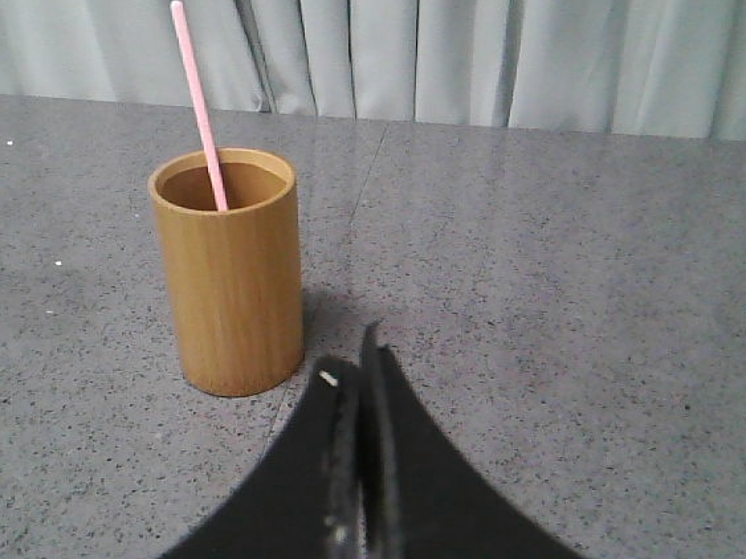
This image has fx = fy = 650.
Prompt: If someone blew on the cup from the side facing the middle of the photo, which way would it drift in the image, right or left?
Response: Left.

Prompt: If an object sitting exactly at the photo's centre swapped places with the cup, which way would that object move, right or left?
Response: Left.

